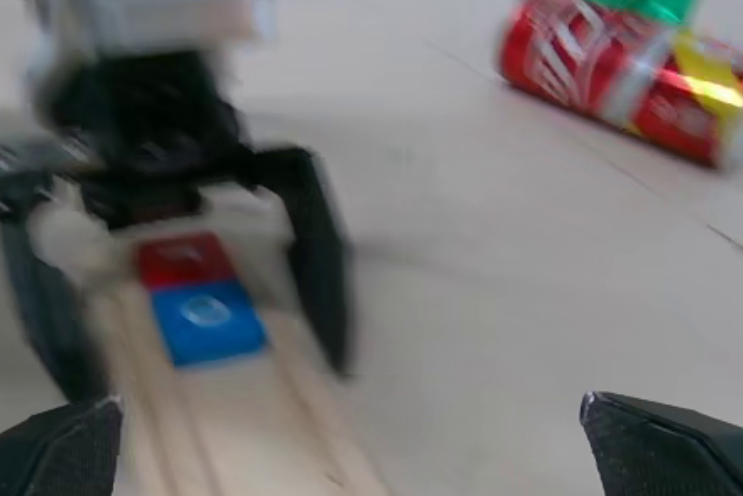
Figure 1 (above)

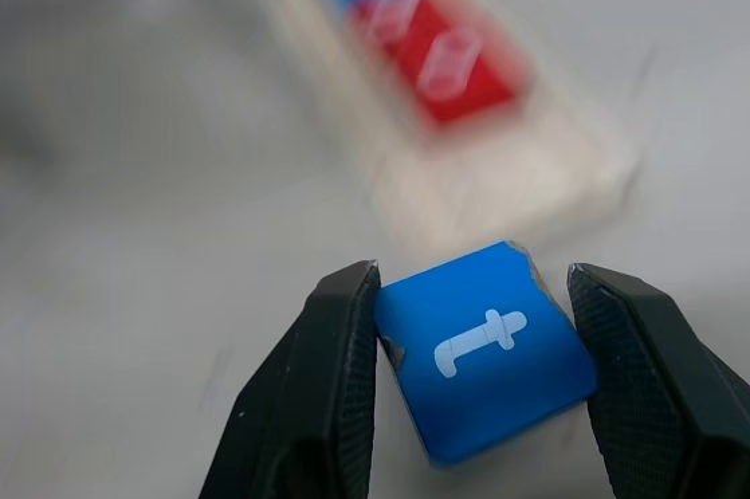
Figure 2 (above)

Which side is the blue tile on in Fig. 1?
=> left
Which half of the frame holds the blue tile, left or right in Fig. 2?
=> right
